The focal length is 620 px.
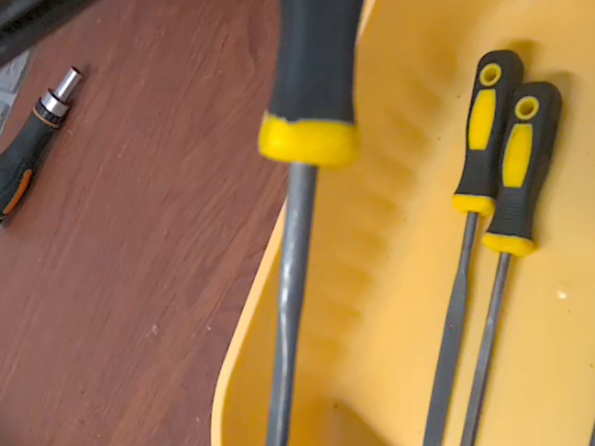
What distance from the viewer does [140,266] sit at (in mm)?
387

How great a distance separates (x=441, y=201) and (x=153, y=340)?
19.2cm

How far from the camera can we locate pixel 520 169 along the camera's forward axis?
0.787 ft

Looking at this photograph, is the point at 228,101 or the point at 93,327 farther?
the point at 93,327

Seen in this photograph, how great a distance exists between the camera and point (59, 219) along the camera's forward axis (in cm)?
46.2

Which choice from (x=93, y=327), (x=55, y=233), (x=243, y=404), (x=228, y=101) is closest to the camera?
(x=243, y=404)

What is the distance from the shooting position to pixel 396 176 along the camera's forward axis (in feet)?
0.878

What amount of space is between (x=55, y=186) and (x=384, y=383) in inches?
12.87

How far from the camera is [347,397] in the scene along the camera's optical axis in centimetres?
27.2

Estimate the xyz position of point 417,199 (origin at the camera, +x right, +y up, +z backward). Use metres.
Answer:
(0.049, 0.009, -0.272)

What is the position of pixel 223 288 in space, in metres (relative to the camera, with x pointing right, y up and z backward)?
(-0.044, -0.034, -0.339)

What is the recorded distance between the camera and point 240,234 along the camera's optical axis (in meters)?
0.340

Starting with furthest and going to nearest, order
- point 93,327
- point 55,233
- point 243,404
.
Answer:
1. point 55,233
2. point 93,327
3. point 243,404

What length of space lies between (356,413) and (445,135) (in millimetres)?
116

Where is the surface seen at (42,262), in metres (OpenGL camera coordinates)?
(-0.203, -0.029, -0.465)

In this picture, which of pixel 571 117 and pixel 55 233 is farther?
pixel 55 233

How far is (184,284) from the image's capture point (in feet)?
1.180

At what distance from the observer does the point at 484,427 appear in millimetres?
238

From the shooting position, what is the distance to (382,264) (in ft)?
0.893

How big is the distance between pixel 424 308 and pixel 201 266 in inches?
5.64

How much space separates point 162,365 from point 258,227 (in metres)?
0.098

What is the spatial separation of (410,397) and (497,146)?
0.098m

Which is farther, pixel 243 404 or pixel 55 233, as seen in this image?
pixel 55 233
